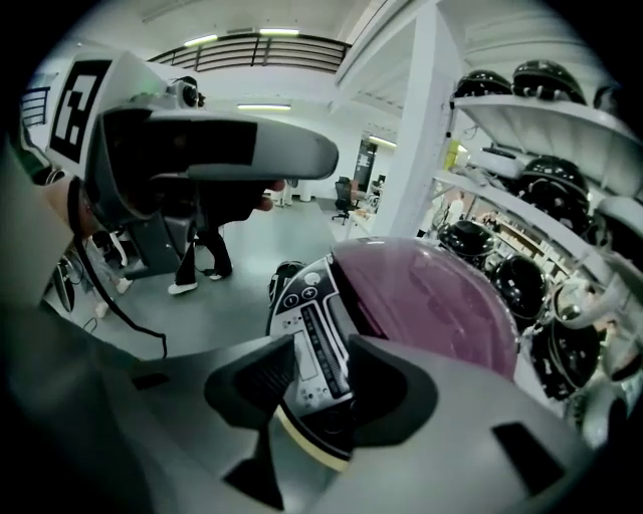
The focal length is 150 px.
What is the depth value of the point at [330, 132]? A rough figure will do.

325 cm.

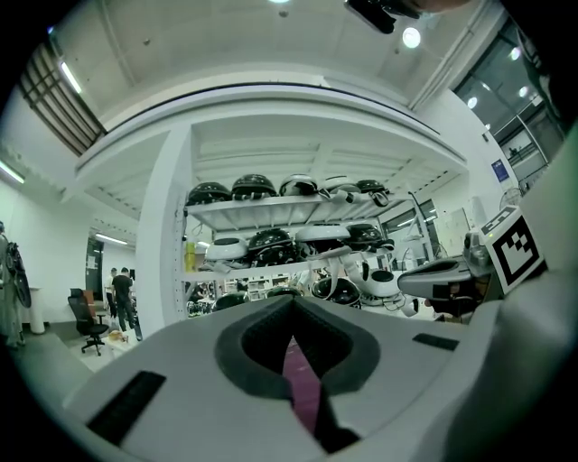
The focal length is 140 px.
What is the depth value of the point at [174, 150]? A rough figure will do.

76 cm.

